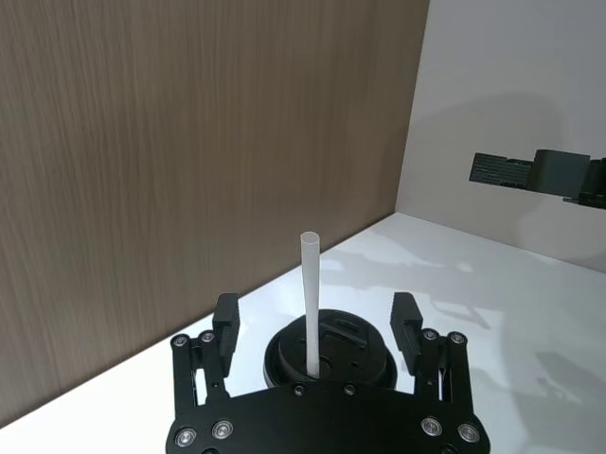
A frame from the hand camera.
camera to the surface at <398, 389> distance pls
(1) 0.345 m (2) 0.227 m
(1)
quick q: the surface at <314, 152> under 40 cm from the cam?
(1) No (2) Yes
(1)
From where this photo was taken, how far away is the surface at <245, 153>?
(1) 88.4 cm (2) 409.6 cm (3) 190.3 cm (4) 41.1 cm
(4)
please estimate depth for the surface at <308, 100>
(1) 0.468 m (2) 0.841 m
(1)
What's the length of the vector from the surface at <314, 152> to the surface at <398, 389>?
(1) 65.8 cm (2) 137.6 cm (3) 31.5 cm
(3)
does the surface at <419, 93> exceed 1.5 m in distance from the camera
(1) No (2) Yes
(1)
